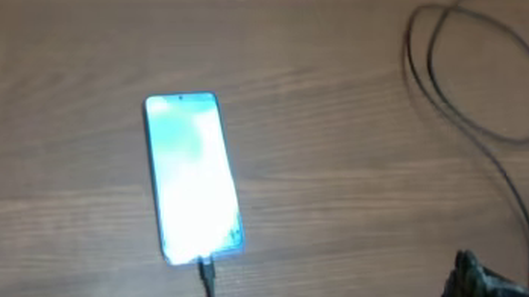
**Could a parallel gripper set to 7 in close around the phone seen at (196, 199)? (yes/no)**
Yes

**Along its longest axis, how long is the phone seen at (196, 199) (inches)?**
6.3 in

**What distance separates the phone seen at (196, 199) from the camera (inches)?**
18.1 in

